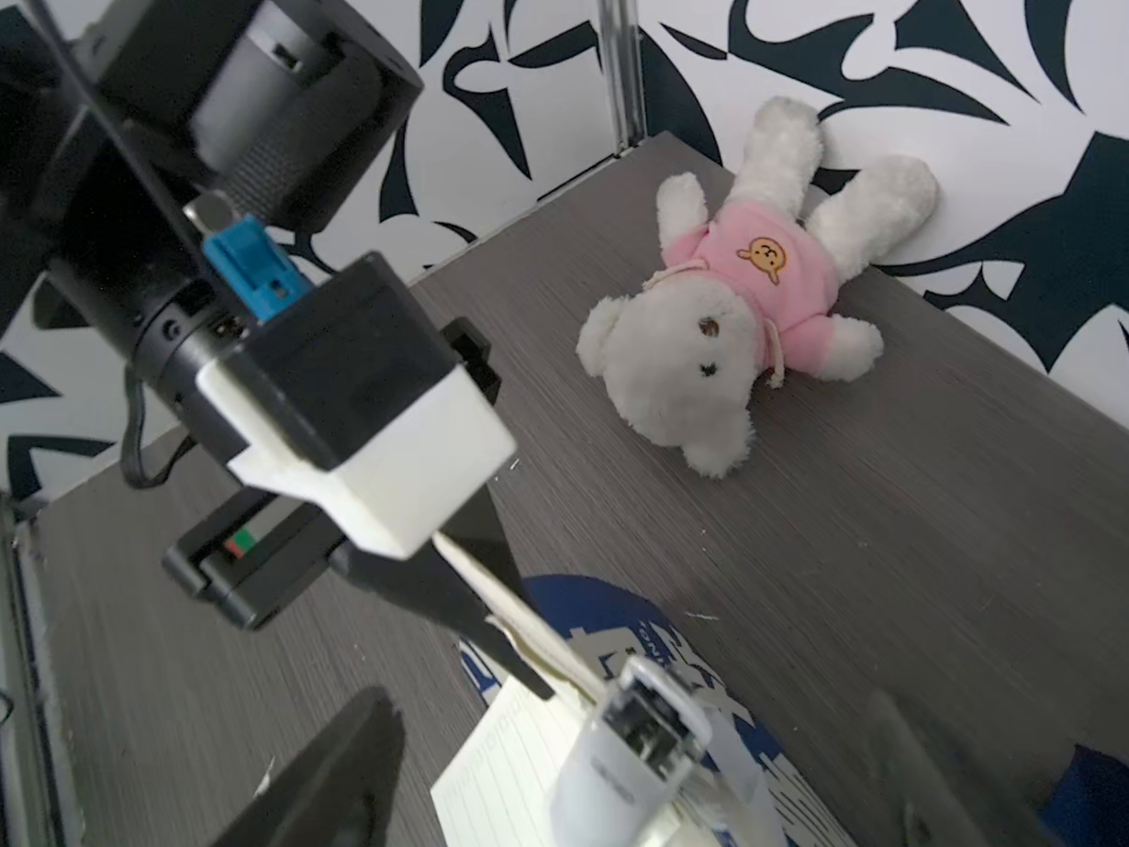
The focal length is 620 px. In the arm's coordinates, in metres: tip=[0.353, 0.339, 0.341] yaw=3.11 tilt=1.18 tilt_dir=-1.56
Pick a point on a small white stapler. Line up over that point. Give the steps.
Small white stapler: pixel (626, 764)
Where the gripper would land: (675, 777)
Gap right in the image ≈ -0.010 m
Gap up in the image ≈ 0.003 m
Image right, in the arm's axes = (cos(yaw), sin(yaw)) = (cos(3.11), sin(3.11)) = (-1.000, 0.032)
Image up, in the arm's axes = (-sin(yaw), cos(yaw)) = (-0.032, -1.000)
Move = gap right × image right + gap up × image up = -0.010 × (-1.000, 0.032) + 0.003 × (-0.032, -1.000) = (0.010, -0.003) m
Goal = tip + move = (0.353, 0.339) + (0.010, -0.003) = (0.363, 0.336) m
Distance to move = √(0.010² + (-0.003)²) = 0.010 m
Lined up before the move (within 0.02 m)? 0.010 < 0.02, so yes
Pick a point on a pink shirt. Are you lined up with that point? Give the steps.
Pink shirt: pixel (789, 292)
Where the gripper would land: (675, 777)
Gap right in the image ≈ 0.081 m
Gap up in the image ≈ 0.331 m
Image right, in the arm's axes = (cos(yaw), sin(yaw)) = (cos(3.11), sin(3.11)) = (-1.000, 0.032)
Image up, in the arm's axes = (-sin(yaw), cos(yaw)) = (-0.032, -1.000)
Move = gap right × image right + gap up × image up = 0.081 × (-1.000, 0.032) + 0.331 × (-0.032, -1.000) = (-0.092, -0.328) m
Goal = tip + move = (0.353, 0.339) + (-0.092, -0.328) = (0.261, 0.011) m
Distance to move = √((-0.092)² + (-0.328)²) = 0.341 m
Lined up (within 0.02 m)? 0.341 ≥ 0.02, so no
